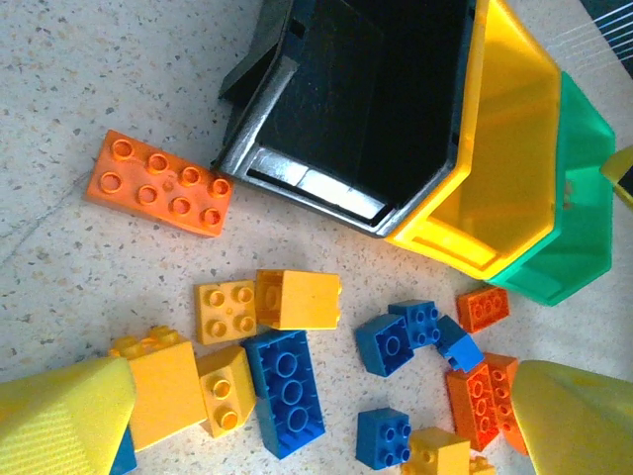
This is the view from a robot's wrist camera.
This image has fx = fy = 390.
A point further along the ray from the blue lego at (287,391) past the orange lego at (159,183) lies on which side of the orange lego at (159,183), right or left?
=> left
Which image direction, left or right, takes a centred tool away from the orange lego at (159,183)?
=> right
